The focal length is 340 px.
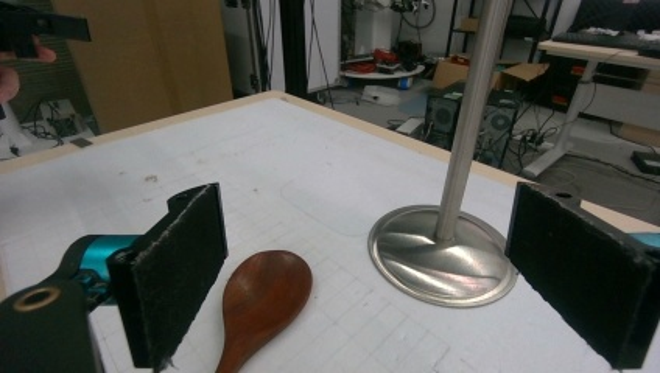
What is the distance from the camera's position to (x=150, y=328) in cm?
5.8

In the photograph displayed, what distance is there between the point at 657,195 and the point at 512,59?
1.565 metres

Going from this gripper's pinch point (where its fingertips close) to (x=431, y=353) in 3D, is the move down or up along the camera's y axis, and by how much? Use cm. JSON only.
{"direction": "down", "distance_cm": 12.1}

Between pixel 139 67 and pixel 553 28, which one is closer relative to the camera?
pixel 139 67

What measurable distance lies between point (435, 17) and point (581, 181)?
211.9cm

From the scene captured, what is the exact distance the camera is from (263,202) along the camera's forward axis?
423mm

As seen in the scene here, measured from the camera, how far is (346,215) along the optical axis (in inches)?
15.80

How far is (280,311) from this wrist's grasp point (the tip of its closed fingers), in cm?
19.1

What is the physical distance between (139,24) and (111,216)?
5.432 ft

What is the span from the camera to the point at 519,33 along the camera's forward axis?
2552 millimetres

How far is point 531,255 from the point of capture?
0.273 ft

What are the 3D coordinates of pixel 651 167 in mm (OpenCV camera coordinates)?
(1611, -94, 1684)

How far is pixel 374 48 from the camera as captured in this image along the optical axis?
3057 mm

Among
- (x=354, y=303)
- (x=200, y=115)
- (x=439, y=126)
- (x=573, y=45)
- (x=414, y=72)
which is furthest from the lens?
(x=414, y=72)

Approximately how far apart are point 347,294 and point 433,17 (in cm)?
338.7

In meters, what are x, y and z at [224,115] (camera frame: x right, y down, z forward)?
(-0.212, -0.142, 0.684)

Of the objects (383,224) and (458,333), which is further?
(383,224)

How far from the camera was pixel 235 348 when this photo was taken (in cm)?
24.4

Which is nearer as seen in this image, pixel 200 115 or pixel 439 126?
pixel 200 115

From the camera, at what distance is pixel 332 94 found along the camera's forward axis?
290.8 centimetres

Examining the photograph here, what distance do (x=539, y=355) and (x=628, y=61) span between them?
137.1 cm

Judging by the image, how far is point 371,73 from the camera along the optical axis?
2.948 m

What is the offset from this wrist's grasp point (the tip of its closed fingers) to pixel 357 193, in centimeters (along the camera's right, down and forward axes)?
(2.7, 0.3, 32.7)

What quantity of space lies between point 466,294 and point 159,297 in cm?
28.8

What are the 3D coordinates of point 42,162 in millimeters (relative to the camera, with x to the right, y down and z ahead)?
(-459, -38, 537)

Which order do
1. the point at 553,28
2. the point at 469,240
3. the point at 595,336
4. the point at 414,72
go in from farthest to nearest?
the point at 414,72
the point at 553,28
the point at 469,240
the point at 595,336

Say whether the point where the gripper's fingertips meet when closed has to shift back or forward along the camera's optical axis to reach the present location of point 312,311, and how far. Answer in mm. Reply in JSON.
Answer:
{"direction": "forward", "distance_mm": 175}
